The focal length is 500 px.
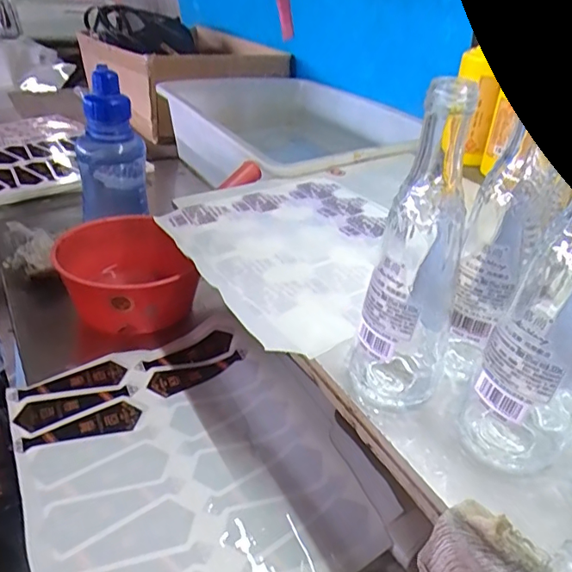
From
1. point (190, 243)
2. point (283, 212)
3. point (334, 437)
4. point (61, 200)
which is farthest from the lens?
point (61, 200)

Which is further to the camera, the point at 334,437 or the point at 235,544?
the point at 334,437

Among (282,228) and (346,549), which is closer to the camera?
(346,549)

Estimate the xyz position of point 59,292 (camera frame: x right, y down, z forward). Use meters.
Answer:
(-0.285, 0.008, 0.635)

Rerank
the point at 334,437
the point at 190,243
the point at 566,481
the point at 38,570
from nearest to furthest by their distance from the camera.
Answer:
the point at 566,481 < the point at 38,570 < the point at 334,437 < the point at 190,243

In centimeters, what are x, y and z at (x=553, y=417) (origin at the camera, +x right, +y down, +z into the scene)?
(16.8, 8.3, 31.7)

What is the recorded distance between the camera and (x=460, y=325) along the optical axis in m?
0.360

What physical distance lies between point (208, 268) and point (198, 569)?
0.275 metres

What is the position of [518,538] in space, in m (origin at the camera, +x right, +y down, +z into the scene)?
(0.113, 0.123, 0.246)

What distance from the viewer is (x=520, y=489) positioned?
31.2 cm

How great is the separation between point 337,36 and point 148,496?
1.122 metres

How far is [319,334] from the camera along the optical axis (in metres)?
0.425

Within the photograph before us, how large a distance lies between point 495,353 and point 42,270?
1.846 feet

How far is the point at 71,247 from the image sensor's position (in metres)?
0.619

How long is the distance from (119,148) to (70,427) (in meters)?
0.387

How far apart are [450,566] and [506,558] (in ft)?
0.104

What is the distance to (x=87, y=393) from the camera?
1.648ft

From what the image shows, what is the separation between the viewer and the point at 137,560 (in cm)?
36.7

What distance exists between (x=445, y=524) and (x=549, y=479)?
100mm

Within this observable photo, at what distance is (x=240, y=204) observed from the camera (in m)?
0.643

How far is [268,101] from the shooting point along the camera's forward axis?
1279 millimetres

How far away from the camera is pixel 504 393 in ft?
0.971

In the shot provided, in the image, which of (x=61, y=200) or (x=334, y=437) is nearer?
(x=334, y=437)
